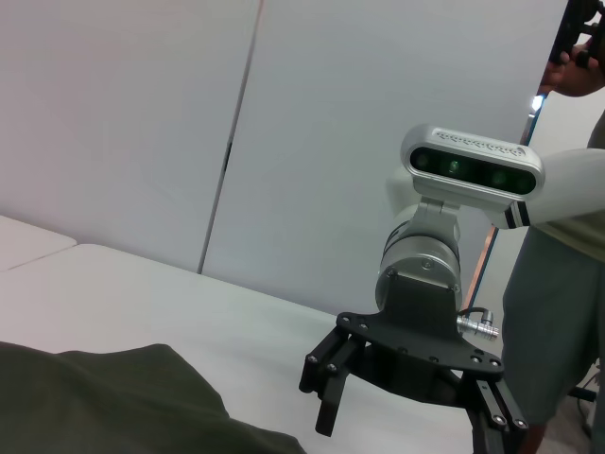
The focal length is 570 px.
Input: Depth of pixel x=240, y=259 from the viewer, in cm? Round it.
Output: 85 centimeters
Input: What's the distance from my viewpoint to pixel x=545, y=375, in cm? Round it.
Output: 112 centimeters
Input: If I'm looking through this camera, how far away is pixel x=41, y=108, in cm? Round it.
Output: 84 centimeters
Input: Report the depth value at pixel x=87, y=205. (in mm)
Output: 863 millimeters
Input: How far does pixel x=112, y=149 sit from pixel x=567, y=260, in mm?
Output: 812 millimeters
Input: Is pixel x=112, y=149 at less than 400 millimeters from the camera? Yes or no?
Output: no
